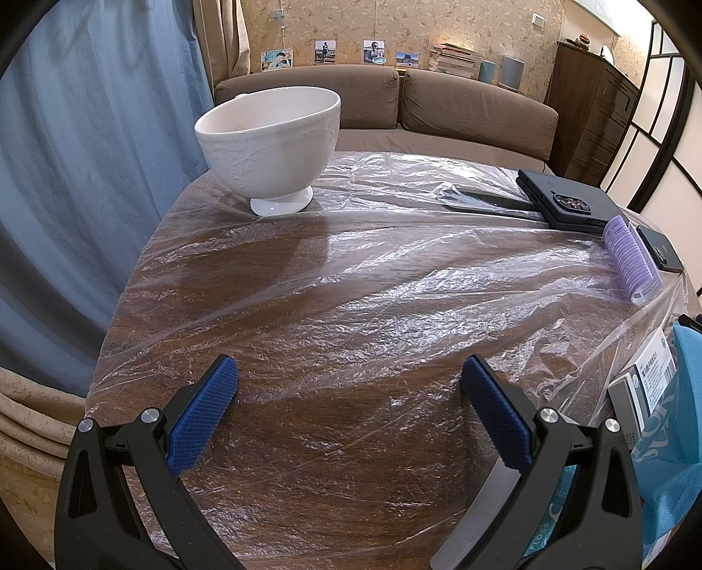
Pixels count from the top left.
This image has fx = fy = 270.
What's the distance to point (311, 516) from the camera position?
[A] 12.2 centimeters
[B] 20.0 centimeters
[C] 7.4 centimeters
[C] 7.4 centimeters
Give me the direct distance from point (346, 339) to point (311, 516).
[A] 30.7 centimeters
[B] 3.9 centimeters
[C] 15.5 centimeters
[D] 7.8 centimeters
[D] 7.8 centimeters
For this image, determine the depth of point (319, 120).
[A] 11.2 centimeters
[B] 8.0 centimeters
[A] 11.2 centimeters
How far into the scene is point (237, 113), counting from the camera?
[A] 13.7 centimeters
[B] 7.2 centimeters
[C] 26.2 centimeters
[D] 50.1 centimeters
[A] 13.7 centimeters
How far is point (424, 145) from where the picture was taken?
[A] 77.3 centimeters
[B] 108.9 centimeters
[B] 108.9 centimeters
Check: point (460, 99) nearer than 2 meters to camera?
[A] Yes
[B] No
[A] Yes
